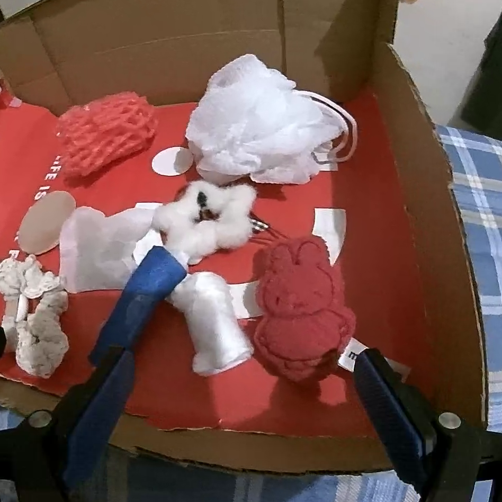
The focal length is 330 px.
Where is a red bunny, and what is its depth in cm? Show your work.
Location: (305, 324)
Opposite edges: (259, 322), (343, 293)
Size in pixels = sqrt((343 - 259)^2 + (322 - 293)^2) = 89 px
True size ≈ 4.0 cm
Distance = focal length * true size / size in pixels = 330 * 4.0 / 89 = 14.8 cm
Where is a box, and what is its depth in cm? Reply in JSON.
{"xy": [152, 28], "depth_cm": 20.3}
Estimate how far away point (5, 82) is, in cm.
23.3
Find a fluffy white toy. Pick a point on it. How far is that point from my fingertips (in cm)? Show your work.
Where the fingertips would meet: pixel (245, 355), depth ≈ 12.9 cm
Fluffy white toy: pixel (205, 224), depth ≈ 18.0 cm
Ahead = object depth - fingertip depth = 18.0 - 12.9 = 5.1 cm
Right of the fingertips ≈ -2.1 cm
Down from the fingertips ≈ -5.9 cm
Straight-line distance = sqrt(ahead^2 + right^2 + down^2) = sqrt(5.1^2 + (-2.1)^2 + (-5.9)^2) = 8.1 cm
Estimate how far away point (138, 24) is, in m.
0.199
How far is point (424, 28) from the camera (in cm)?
74.2
